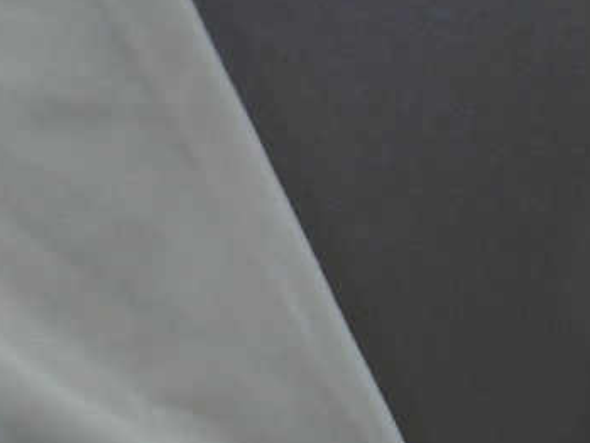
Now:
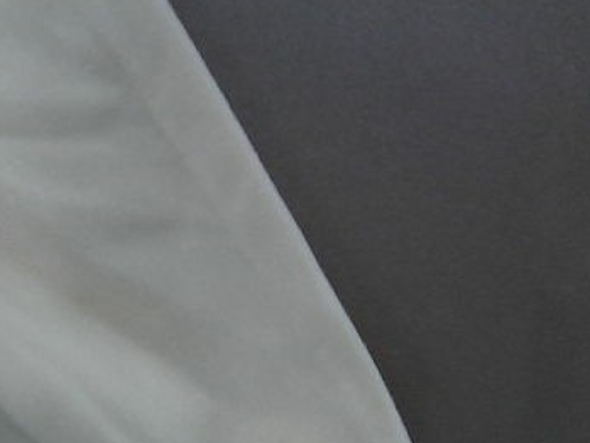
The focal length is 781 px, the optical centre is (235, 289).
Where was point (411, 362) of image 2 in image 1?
[374, 288]
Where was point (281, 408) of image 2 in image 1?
[223, 334]
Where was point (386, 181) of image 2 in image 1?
[356, 76]
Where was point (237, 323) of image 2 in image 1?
[177, 232]
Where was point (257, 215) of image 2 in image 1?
[206, 106]
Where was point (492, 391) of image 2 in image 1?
[463, 325]
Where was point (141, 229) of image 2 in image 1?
[68, 114]
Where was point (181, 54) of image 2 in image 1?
out of view
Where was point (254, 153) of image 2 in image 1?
[206, 32]
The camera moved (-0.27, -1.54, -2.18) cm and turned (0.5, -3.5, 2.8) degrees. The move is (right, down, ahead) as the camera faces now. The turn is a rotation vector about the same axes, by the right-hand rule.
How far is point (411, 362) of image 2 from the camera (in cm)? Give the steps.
Match in image 1: (374, 288)
Lens distortion: small
Corrected for the turn = (374, 288) rotated by (-0.5, 3.5, -2.8) degrees = (424, 287)
Parallax in y = 287 - 362 = -75 px
Pixels from centre = 287 - 289 = -2 px
Depth = (focal length · move down - pixels from centre · move ahead) / parallax = (781 · (-1.54) - (-2) · (-2.18)) / (-75) = (-1202.74 - 4.36) / (-75) = -1207.1 / (-75) = 16.1 cm
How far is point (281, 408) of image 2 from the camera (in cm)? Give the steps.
Match in image 1: (223, 334)
Lens distortion: small
Corrected for the turn = (223, 334) rotated by (-0.5, 3.5, -2.8) degrees = (273, 340)
Parallax in y = 340 - 408 = -68 px
Pixels from centre = 340 - 289 = 51 px
Depth = (focal length · move down - pixels from centre · move ahead) / parallax = (781 · (-1.54) - 51 · (-2.18)) / (-68) = (-1202.74 - (-111.18)) / (-68) = -1091.56 / (-68) = 16.1 cm
